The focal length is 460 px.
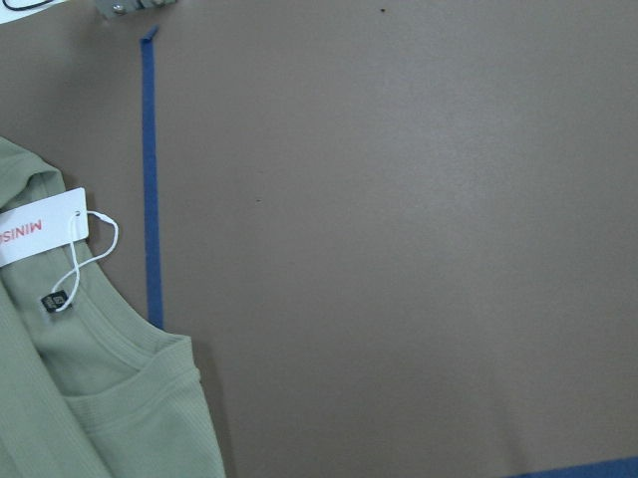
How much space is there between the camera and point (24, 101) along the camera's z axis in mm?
364

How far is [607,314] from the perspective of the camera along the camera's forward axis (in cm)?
25.6

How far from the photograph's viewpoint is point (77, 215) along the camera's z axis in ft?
1.047

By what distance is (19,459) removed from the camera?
26.8 cm

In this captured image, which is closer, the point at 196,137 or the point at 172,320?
the point at 172,320

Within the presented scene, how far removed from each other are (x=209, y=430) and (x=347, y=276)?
0.389 feet

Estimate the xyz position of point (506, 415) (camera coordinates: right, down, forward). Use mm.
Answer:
(99, 95, 245)

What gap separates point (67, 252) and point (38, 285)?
2.8 centimetres

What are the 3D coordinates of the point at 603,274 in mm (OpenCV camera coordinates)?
(162, 21, 263)

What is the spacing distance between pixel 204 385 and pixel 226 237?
0.093 meters

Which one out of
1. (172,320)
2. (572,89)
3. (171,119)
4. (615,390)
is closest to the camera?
(615,390)

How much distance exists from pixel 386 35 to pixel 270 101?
0.326ft

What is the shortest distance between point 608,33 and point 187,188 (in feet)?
1.020

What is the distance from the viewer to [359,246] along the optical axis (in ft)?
0.944

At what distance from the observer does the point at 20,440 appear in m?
0.272

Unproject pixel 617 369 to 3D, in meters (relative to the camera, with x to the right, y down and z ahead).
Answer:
(0.159, 0.071, 0.245)

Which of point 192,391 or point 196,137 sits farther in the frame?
point 196,137

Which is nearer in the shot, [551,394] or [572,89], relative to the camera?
[551,394]

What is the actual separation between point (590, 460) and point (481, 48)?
266 mm

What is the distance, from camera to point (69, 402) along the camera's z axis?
10.88 inches

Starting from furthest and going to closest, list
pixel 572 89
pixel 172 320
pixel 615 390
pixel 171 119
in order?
pixel 171 119
pixel 572 89
pixel 172 320
pixel 615 390

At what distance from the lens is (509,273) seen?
270mm

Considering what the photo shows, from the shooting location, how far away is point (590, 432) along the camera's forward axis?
23.7cm
